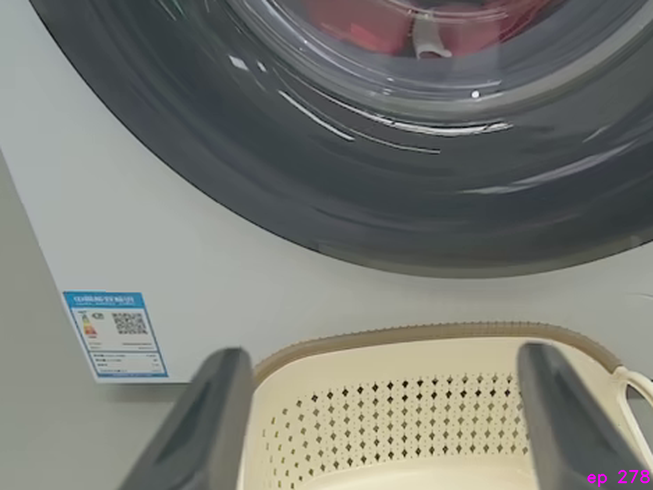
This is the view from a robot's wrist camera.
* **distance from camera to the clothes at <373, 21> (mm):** 428
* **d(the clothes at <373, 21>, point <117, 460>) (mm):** 399
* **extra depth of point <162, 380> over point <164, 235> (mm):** 104
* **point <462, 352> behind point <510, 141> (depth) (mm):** 90
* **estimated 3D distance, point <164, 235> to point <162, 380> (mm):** 165
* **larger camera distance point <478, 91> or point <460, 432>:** point <460, 432>
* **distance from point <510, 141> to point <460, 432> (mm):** 248
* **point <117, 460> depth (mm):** 567
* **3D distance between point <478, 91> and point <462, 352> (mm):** 187
